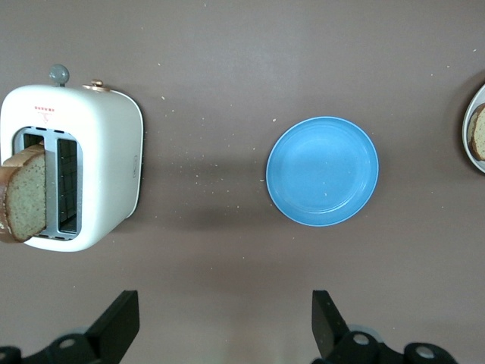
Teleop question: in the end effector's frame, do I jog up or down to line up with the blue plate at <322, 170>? Go up.
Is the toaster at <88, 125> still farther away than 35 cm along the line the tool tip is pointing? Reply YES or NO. NO
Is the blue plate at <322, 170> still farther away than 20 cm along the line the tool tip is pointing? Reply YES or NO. YES
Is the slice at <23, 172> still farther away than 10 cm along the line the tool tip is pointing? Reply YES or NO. YES
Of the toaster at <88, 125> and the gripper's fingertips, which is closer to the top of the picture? The toaster at <88, 125> is closer to the top edge than the gripper's fingertips.
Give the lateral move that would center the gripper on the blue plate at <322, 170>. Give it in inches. It comes to 5.9 in to the right.
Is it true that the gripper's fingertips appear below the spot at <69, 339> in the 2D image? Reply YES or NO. NO.
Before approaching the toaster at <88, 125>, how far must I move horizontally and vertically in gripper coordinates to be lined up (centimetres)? It's 18.5 cm to the left and 11.9 cm up in the gripper's frame.
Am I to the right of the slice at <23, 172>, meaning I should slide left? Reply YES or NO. YES
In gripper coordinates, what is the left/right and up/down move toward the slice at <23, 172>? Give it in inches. The sideways and vertical offset from the gripper's axis to the slice at <23, 172> is 9.7 in to the left and 2.4 in up.
